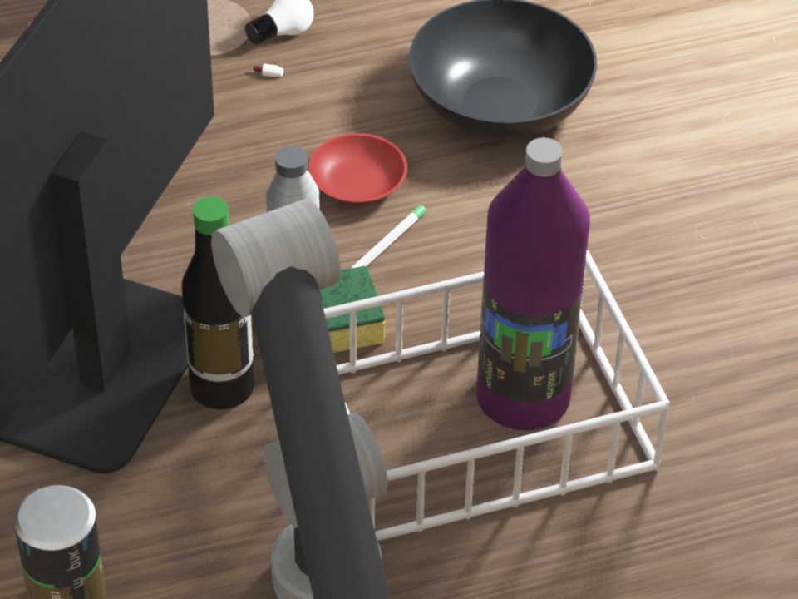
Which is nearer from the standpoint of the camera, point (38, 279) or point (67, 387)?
point (38, 279)

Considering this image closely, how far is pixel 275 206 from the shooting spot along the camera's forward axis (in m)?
2.101

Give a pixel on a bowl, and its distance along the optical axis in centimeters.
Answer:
[502, 66], 239.3 centimeters

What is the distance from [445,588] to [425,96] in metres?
0.572

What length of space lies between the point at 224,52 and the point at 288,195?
36.6 centimetres

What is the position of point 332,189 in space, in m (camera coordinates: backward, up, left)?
(-2.265, 0.111, 0.067)

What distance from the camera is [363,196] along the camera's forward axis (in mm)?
2260

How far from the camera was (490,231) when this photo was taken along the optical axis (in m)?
1.916

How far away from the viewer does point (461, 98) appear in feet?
7.748

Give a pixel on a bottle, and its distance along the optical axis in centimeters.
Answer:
(532, 293), 192.7 centimeters

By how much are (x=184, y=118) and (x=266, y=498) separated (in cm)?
38.6

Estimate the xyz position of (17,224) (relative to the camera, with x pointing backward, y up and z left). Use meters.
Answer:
(-1.847, 0.062, 0.314)

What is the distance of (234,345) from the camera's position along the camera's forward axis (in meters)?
2.016

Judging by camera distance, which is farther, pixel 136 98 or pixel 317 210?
pixel 136 98

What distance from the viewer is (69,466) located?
2026 mm

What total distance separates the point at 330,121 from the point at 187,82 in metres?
0.253

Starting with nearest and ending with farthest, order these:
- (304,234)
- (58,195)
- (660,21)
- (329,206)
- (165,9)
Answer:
1. (304,234)
2. (58,195)
3. (165,9)
4. (329,206)
5. (660,21)

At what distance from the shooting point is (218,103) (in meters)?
2.357

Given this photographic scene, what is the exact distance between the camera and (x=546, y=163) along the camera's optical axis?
1854 mm
